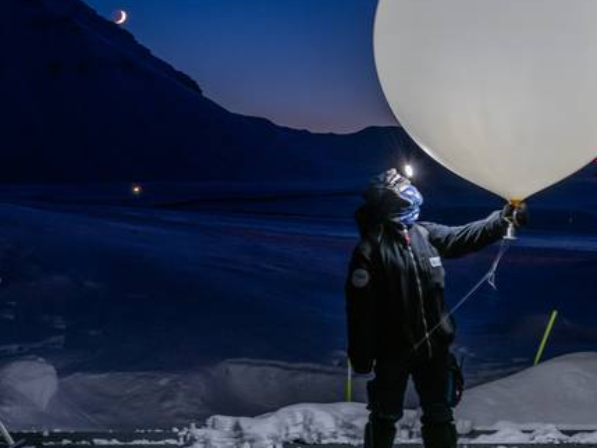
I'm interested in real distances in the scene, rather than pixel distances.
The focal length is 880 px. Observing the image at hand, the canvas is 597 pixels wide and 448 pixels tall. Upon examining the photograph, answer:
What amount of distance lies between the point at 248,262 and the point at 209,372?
14.8m

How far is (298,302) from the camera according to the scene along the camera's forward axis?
21050mm

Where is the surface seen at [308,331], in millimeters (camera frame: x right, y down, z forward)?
(232, 2216, 18259)

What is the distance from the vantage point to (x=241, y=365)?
43.0ft

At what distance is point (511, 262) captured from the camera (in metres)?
29.2

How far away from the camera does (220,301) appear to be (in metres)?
21.8

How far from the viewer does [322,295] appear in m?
21.9

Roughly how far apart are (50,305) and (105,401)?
10.5m

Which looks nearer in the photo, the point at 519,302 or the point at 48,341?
the point at 48,341

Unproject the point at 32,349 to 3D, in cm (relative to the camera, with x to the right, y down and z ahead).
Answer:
(-490, 234, 1727)

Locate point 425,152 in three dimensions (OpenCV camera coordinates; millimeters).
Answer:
(756, -427, 5158)

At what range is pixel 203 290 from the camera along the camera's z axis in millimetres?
23067

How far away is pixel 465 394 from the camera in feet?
27.9

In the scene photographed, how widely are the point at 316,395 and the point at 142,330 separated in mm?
6948

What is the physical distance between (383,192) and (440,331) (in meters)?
0.94

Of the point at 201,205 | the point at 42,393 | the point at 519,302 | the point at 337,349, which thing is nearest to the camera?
the point at 42,393

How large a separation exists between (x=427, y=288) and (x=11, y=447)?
3709 millimetres

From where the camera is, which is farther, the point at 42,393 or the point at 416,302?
the point at 42,393

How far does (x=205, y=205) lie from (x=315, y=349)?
58087 mm

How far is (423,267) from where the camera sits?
545cm

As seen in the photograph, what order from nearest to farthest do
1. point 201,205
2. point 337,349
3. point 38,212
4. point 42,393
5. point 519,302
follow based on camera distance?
point 42,393, point 337,349, point 519,302, point 38,212, point 201,205

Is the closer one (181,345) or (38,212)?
(181,345)

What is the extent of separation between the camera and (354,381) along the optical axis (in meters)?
13.7
